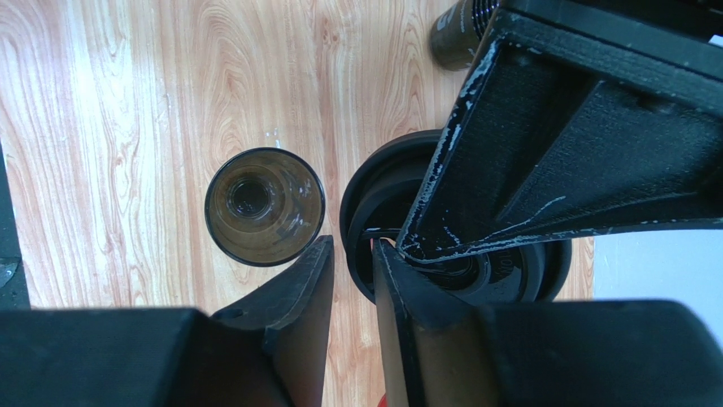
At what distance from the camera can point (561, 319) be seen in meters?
0.033

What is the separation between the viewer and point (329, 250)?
0.424 ft

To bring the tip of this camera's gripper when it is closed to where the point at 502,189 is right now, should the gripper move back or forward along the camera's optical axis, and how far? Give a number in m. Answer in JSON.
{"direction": "back", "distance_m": 0.045}

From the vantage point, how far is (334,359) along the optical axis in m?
0.409

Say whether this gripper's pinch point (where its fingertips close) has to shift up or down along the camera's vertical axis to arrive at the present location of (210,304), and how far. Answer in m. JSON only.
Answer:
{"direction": "down", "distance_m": 0.081}

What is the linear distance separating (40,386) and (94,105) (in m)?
0.342

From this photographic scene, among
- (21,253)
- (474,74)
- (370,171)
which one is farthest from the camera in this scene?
(21,253)

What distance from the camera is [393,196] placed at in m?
0.134

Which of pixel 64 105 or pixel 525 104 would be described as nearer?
pixel 525 104

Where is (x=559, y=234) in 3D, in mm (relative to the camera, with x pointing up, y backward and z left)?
(-9, -100, -56)

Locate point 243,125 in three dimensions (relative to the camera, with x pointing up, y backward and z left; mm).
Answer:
(73, -348, 108)

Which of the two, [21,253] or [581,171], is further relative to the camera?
[21,253]

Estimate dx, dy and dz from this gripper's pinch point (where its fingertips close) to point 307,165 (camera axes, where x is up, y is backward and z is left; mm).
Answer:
(45, -129, 37)

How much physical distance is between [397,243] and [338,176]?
0.266 m

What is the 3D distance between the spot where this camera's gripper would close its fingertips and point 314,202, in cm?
15.0

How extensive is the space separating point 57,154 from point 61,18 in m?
0.107

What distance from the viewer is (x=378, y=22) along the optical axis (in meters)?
0.395

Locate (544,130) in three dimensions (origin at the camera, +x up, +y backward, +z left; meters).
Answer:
(0.018, -0.091, -0.047)

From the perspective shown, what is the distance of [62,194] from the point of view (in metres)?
0.294

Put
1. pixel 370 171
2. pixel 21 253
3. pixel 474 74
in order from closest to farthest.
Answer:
pixel 474 74
pixel 370 171
pixel 21 253

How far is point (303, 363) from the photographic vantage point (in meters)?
0.081

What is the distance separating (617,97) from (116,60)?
0.353m

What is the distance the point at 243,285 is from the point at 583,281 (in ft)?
1.715

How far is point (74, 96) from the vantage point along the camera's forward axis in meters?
0.292

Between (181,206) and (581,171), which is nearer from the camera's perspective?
(581,171)

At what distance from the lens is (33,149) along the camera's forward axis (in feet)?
0.933

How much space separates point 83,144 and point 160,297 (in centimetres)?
14.5
